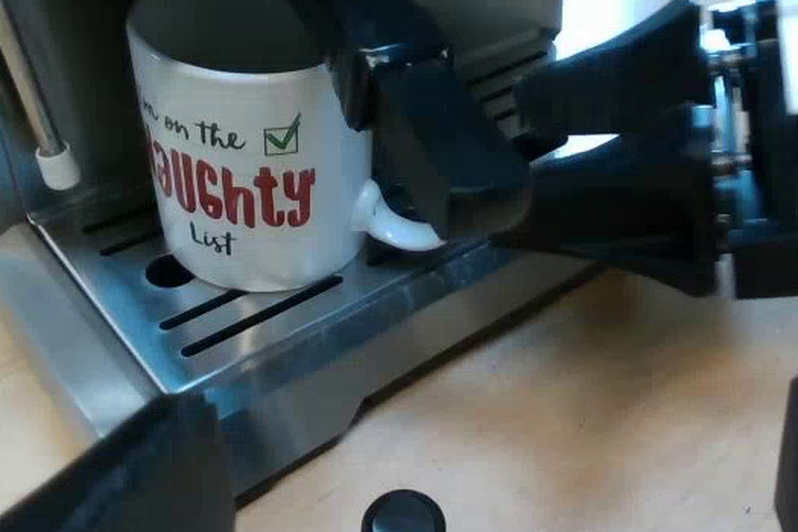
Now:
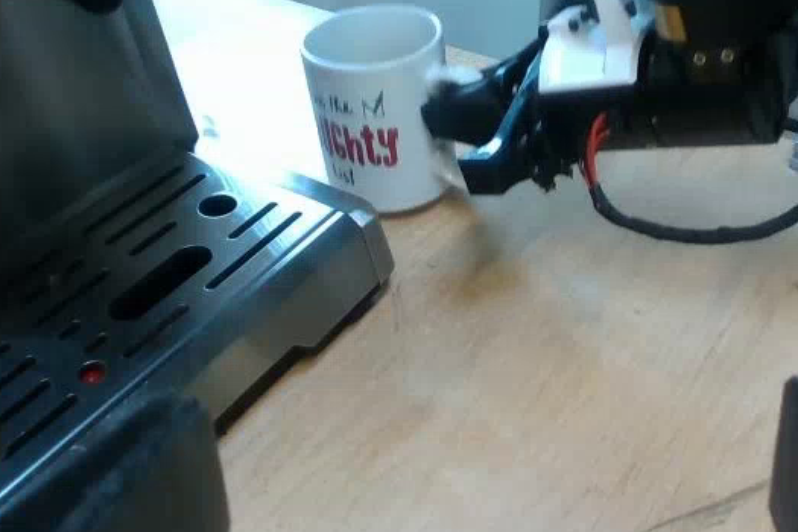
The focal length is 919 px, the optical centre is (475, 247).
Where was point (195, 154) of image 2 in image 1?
[555, 43]
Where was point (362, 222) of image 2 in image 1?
hidden
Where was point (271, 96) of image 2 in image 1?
[613, 15]
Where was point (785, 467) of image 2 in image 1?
on the gripper
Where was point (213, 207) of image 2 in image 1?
hidden
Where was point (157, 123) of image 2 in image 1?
[534, 6]
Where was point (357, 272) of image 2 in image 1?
hidden
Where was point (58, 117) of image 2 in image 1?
out of view
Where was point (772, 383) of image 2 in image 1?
out of view
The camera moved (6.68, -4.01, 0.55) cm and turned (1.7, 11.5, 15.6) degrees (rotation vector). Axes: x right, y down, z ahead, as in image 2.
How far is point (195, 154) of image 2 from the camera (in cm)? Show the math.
Match in image 1: (555, 43)
Lens distortion: small
With the camera's turn undone = (555, 43) rotated by (-1.7, -11.5, -15.6) degrees = (318, 81)
Parallax in x = 318 - 195 = 123 px
Pixels from centre = 318 - 475 = -157 px
Depth = (focal length × move right - pixels from centre × move ahead) / parallax = (919 × 6.68 - (-157) × 0.55) / 123 = (6138.92 - (-86.35)) / 123 = 6225.27 / 123 = 50.6 cm
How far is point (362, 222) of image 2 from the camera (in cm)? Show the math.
Match in image 1: hidden, so can't triangulate
Depth by eye ≈ 46.0 cm
